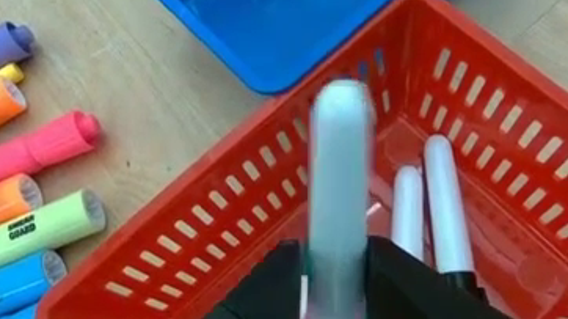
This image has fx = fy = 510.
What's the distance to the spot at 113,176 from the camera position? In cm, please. Roughly 21.8cm.
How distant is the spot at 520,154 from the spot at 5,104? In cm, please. About 21.0cm apart.
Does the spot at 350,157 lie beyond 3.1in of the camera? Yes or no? Yes
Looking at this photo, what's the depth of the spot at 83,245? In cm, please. Depth: 20.9cm.
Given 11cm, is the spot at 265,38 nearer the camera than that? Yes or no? No
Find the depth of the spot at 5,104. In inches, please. About 8.9in from the camera.
